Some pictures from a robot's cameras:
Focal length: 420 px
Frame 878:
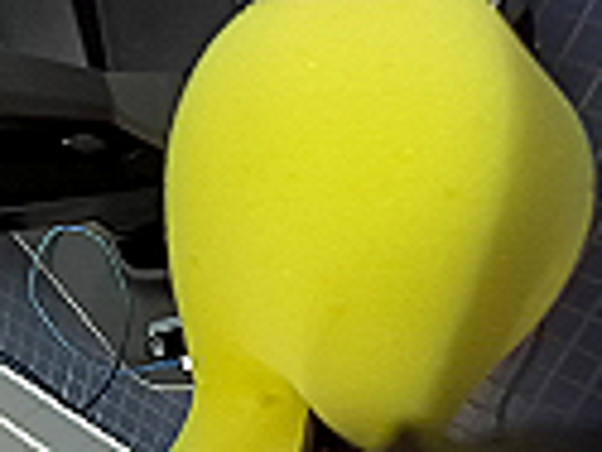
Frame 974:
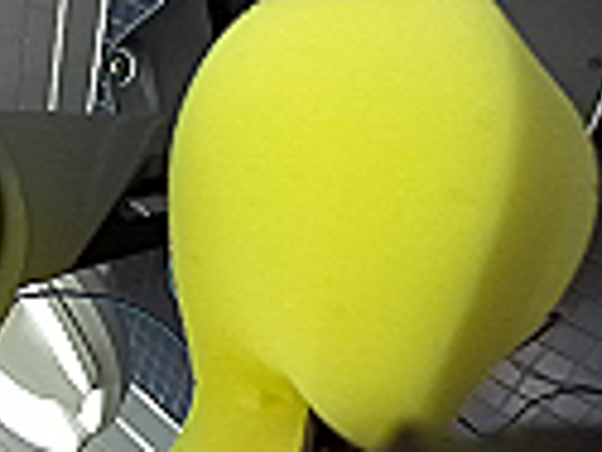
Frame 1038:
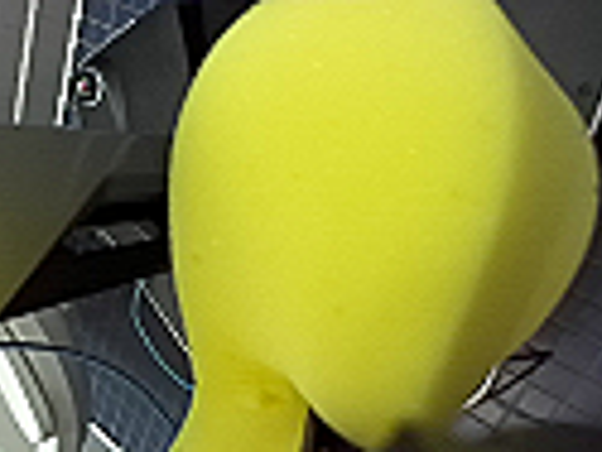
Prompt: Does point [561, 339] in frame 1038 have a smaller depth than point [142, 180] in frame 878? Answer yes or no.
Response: no

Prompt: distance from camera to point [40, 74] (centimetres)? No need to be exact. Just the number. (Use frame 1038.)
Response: 99

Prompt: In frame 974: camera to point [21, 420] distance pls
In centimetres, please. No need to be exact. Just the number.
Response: 76

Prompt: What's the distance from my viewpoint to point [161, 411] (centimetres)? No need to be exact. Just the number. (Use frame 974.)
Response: 121

